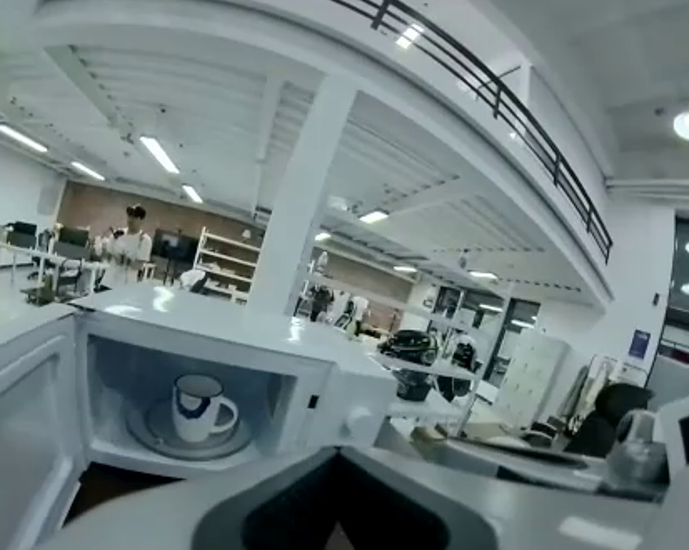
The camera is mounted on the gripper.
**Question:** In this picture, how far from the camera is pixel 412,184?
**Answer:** around 2969 millimetres

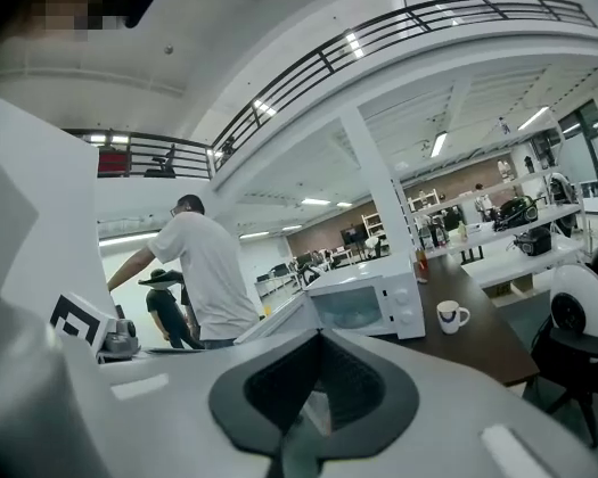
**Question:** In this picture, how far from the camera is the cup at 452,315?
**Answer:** around 370 millimetres

